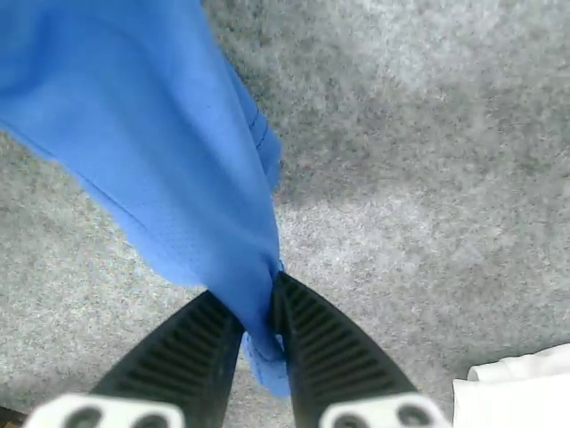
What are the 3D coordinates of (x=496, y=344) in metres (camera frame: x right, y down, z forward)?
(0.124, 0.079, 0.246)

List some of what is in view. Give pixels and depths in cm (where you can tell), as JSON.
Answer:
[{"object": "grey desk", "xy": [400, 133], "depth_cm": 19.0}, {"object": "blue shirt", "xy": [152, 116]}]

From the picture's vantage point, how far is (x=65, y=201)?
0.208 meters

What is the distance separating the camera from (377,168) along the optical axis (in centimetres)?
19.7

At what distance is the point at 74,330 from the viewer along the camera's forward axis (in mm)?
246

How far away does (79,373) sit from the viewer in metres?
0.261

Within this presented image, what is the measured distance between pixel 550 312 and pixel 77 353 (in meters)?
0.289

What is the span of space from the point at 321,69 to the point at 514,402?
0.216 metres

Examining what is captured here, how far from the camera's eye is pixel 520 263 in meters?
0.221

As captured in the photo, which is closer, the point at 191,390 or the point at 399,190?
the point at 191,390

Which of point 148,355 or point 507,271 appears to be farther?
point 507,271

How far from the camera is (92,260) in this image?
0.224 meters

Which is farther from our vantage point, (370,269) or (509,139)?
(370,269)

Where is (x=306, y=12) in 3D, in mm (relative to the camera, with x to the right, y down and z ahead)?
(6, -84, 168)

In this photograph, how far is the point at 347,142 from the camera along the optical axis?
0.630 feet

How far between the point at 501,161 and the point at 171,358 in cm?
17.5

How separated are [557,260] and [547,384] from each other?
2.92 inches

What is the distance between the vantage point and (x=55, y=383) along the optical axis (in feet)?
0.871
